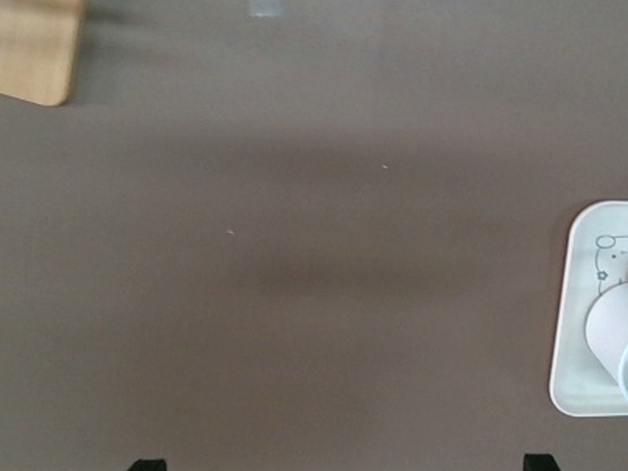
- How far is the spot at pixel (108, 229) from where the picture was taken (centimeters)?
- 52.6 cm
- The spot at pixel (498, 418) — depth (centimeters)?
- 57.2 cm
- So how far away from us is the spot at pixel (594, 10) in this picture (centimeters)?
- 46.2 cm
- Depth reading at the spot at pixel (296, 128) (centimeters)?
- 49.7 cm
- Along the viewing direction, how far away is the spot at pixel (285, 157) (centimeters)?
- 50.4 cm
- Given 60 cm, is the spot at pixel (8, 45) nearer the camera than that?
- yes
